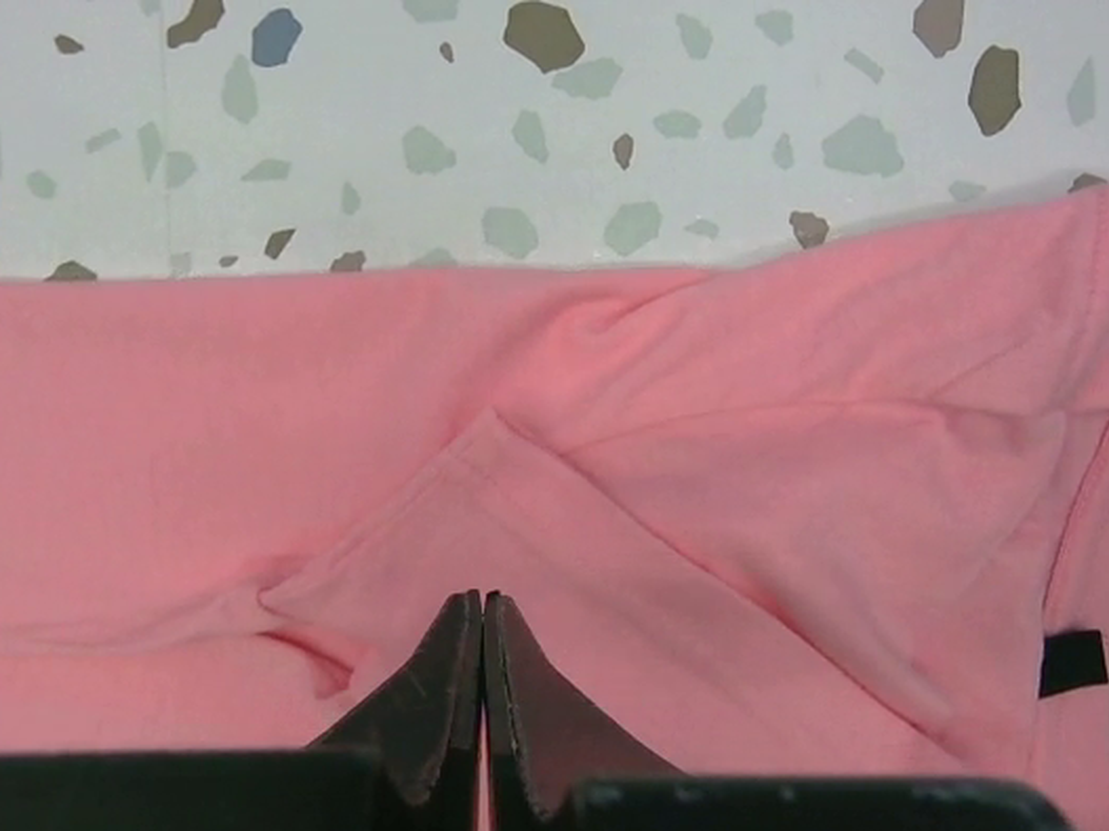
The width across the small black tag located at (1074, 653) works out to 1.5 cm.
